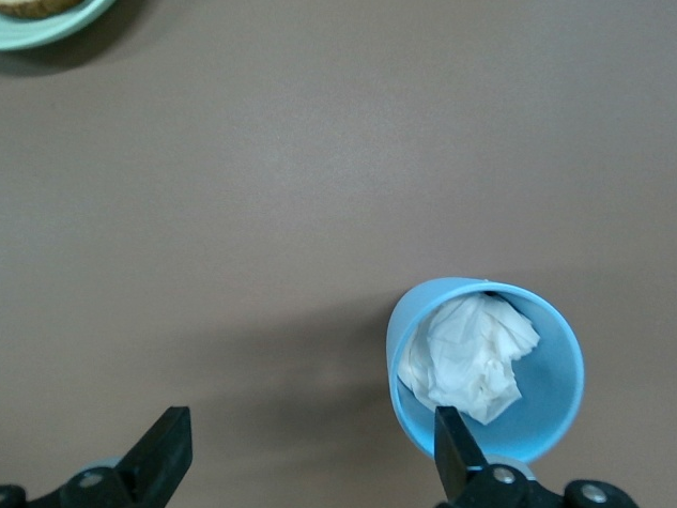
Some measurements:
1. Is point (x=470, y=288) farther from the camera than point (x=329, y=28), or is it the other way around?
Point (x=329, y=28).
2. When you look at this picture and think about how far things are from the camera, which would you say is nearer, the filled cup @ (x=486, y=370) or point (x=517, y=106)?
The filled cup @ (x=486, y=370).
3. Say the depth of point (x=440, y=260).
About 26.5 cm.
4. From this vantage point, how far off is point (x=618, y=355)?
About 26.8 cm.
5. Is point (x=417, y=345) at less than 40 cm from the camera? Yes or no?
Yes.
6. What's the depth of point (x=483, y=258) in this frame?
About 26.5 cm.
7. Distance of the filled cup @ (x=486, y=370) relative to point (x=517, y=106)?
About 16.6 cm.
8. need distance point (x=483, y=258) to point (x=618, y=355)
About 11.1 cm.
